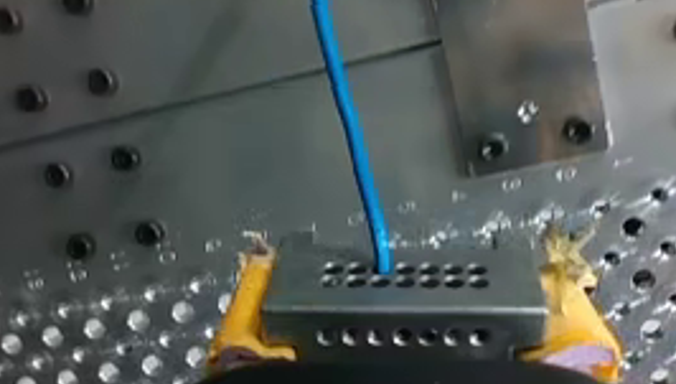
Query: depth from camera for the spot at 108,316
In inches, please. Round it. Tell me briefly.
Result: The distance between the lens and the spot at 108,316 is 13 inches.
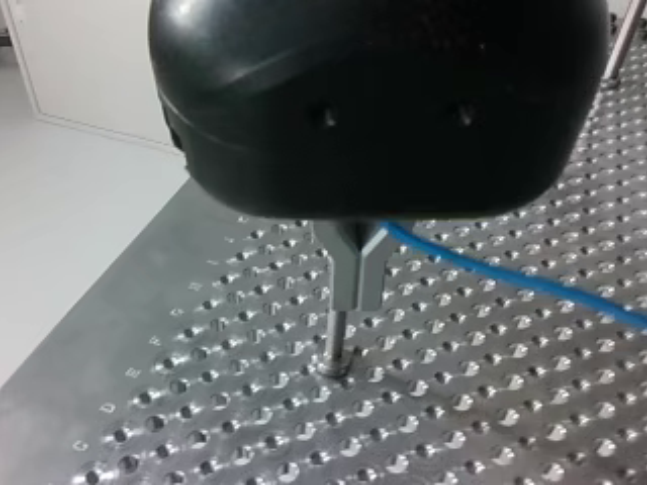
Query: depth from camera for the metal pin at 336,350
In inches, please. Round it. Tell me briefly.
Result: The distance between the lens and the metal pin at 336,350 is 11 inches.
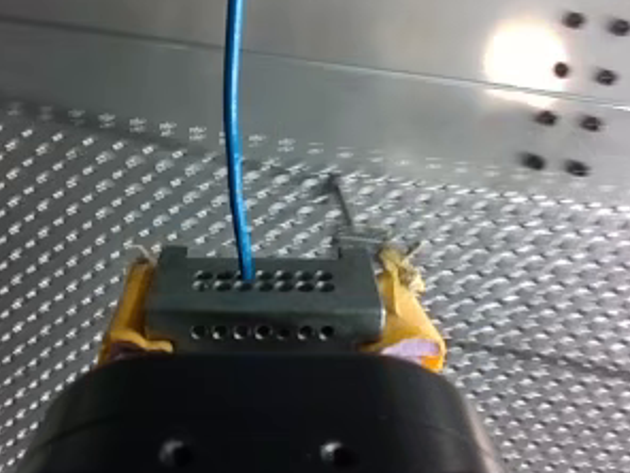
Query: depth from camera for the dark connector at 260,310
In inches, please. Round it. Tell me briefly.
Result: The distance between the lens and the dark connector at 260,310 is 4 inches.
